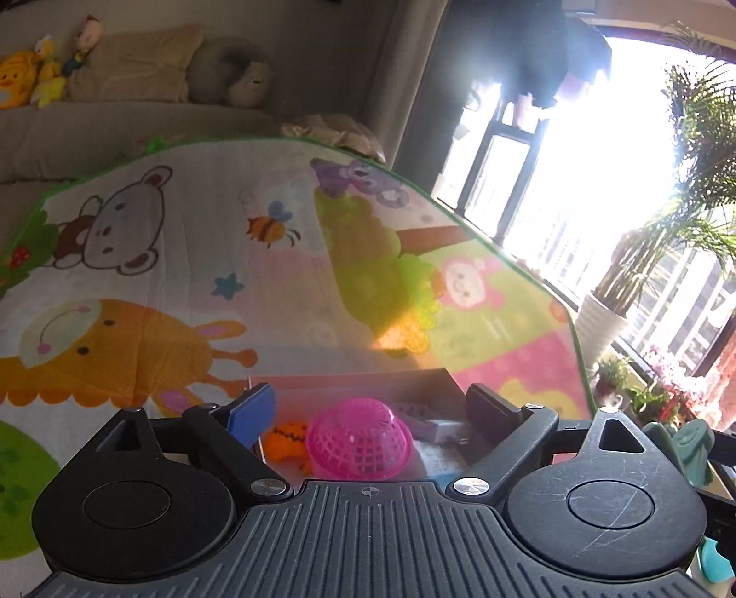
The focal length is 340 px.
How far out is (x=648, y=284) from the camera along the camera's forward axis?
54.16 inches

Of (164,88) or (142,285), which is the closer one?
(142,285)

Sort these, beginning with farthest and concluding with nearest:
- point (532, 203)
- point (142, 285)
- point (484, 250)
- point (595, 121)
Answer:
point (532, 203) → point (595, 121) → point (484, 250) → point (142, 285)

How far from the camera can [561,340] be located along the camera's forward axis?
0.456 m

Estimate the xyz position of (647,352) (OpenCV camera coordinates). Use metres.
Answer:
(1.576, 0.276, 1.449)

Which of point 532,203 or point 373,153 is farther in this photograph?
point 532,203

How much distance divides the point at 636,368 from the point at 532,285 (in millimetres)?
1600

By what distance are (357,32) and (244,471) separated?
1.411 m

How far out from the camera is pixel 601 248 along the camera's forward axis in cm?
169.4

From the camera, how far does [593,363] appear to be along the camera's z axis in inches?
61.36

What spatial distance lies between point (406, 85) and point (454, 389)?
73.5 centimetres

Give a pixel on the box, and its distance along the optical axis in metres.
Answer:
(414, 384), 0.323 metres

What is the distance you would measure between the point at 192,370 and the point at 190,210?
0.947 feet

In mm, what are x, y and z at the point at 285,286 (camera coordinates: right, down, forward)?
(-113, -23, 462)

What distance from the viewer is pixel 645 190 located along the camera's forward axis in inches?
52.04

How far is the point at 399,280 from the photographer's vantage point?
0.484 m

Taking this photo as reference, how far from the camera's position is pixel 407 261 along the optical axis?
493 mm

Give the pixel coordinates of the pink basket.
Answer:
[359, 439]

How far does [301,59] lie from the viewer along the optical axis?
40.02 inches
